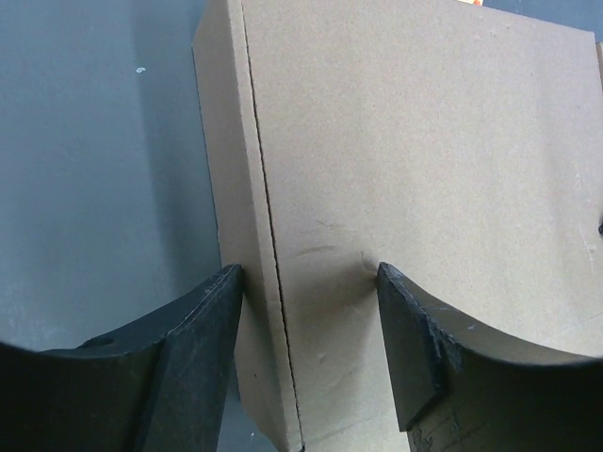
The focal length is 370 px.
### Quick one: depth of the point at (508, 186)?
Roughly 194 millimetres.

### Looking at this photo, is the point at (431, 28) or the point at (173, 377) farther from where the picture was taken?
That's the point at (431, 28).

### Distance of the point at (533, 40) from the lens?
Depth: 208 millimetres.

### How far is the point at (90, 91) from me, looking through this camera?
Maybe 161 millimetres.

### How much distance separates the camera from the point at (262, 234)?
Around 130 millimetres.

